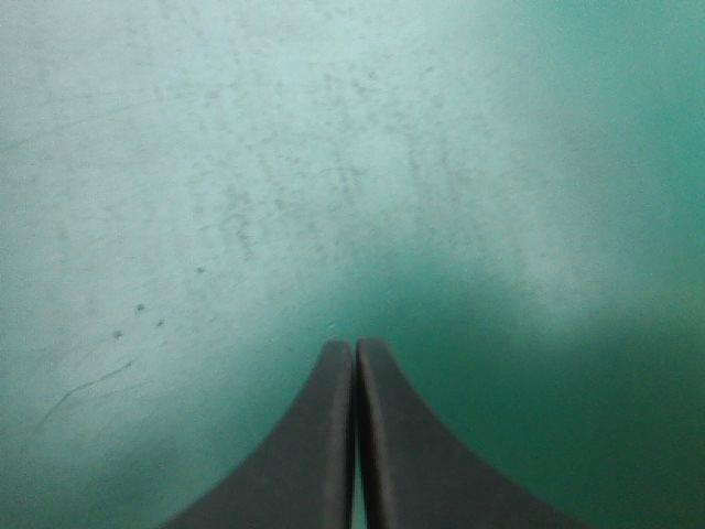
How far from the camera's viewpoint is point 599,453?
323 millimetres

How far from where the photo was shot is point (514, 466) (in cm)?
29.4

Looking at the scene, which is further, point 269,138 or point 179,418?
point 269,138

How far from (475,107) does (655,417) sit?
0.235 meters

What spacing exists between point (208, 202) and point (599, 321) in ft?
0.859

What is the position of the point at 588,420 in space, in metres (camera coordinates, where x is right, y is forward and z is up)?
(0.143, 0.328, -0.109)

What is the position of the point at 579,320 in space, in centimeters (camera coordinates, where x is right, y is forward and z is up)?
(14.9, 35.3, -5.3)

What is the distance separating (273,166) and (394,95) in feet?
0.345

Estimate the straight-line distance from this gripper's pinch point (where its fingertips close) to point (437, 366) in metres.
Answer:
0.184

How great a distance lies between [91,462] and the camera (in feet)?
0.690

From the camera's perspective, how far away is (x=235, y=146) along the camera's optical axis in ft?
0.934

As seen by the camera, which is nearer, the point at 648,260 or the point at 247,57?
the point at 247,57

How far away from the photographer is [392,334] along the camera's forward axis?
0.944ft

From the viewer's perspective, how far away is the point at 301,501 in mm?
63

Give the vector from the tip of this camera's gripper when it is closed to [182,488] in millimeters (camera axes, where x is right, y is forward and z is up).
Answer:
(-68, 101, -69)

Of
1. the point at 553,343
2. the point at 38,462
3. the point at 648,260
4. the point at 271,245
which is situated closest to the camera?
the point at 38,462

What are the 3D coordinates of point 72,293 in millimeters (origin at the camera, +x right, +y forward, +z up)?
(-114, 228, -23)

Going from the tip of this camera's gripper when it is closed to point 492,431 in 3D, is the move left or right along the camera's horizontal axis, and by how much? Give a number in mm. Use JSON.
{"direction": "right", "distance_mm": 76}

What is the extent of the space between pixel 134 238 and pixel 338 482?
0.204 m

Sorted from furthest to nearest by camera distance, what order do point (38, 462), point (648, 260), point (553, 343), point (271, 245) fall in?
1. point (648, 260)
2. point (553, 343)
3. point (271, 245)
4. point (38, 462)

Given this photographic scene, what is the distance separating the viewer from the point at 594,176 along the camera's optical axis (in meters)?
0.412

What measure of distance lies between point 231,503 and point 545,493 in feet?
0.931

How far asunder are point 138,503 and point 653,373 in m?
0.323

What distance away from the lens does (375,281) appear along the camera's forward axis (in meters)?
0.294

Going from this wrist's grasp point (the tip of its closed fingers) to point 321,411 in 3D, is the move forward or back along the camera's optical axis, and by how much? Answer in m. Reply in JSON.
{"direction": "back", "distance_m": 0.034}

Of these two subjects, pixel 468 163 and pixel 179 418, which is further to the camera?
pixel 468 163

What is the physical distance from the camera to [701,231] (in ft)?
1.472
